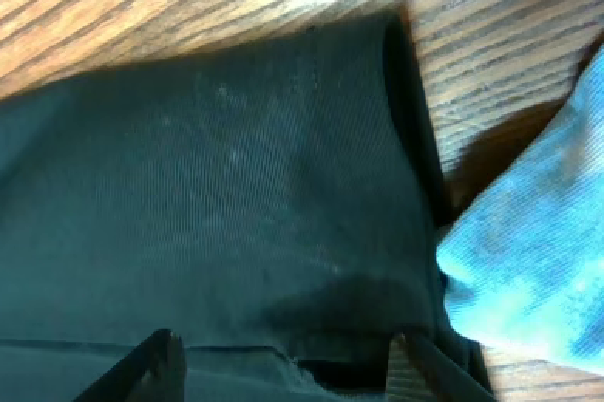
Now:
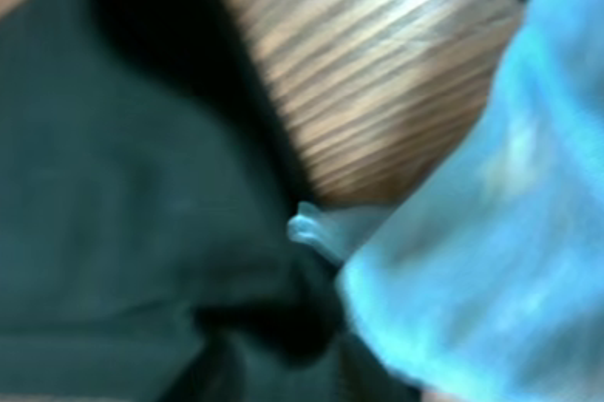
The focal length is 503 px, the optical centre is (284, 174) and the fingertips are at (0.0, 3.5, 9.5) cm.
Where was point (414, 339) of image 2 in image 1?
[503, 302]
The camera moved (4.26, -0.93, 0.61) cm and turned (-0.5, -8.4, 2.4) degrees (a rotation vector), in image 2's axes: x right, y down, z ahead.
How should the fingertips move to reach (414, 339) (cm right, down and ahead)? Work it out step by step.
In image 1: (503, 302)
Lens distortion: small
Without the rotation = (503, 302) rotated by (0.5, 8.4, -2.4) degrees = (602, 296)
Parallax in x = 602 - 414 = 188 px
Pixels from centre = 602 - 284 = 318 px
Depth = (focal length * move right - pixels from centre * move ahead) / parallax = (503 * 4.26 - 318 * 0.61) / 188 = (2142.78 - 193.98) / 188 = 1948.8 / 188 = 10.4 cm
Right of the camera = (x - centre x) * depth / focal length = (414 - 284) * 10.4 / 503 = 2.7 cm
Down from the camera = (y - centre y) * depth / focal length = (339 - 174) * 10.4 / 503 = 3.4 cm
Offset = (right, down, depth) - fingertips = (2.7, 3.4, 10.4) - (0.0, 3.5, 9.5) = (2.7, -0.1, 0.9) cm
Is that point where the fingertips would close? maybe
